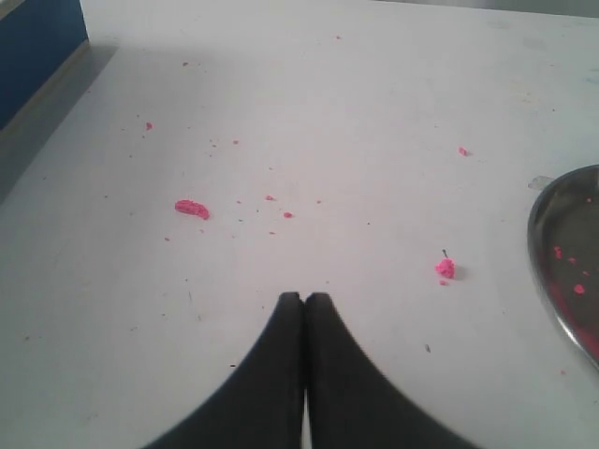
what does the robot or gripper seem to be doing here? probably cleaning up scattered bits
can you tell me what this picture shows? a dark two-fingered gripper points over a white surface scattered with small pink bits, with part of a round metal dish on the right and a dark blue object in the top left corner.
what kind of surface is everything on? it's a plain, smooth white surface, like a tabletop.
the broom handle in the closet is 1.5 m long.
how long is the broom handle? 1.5 m
From the camera, how far is the surface at (x=160, y=172)? ~0.348 m
Depth of the steel plate seen at (x=562, y=282) from the viewer? ~0.297 m
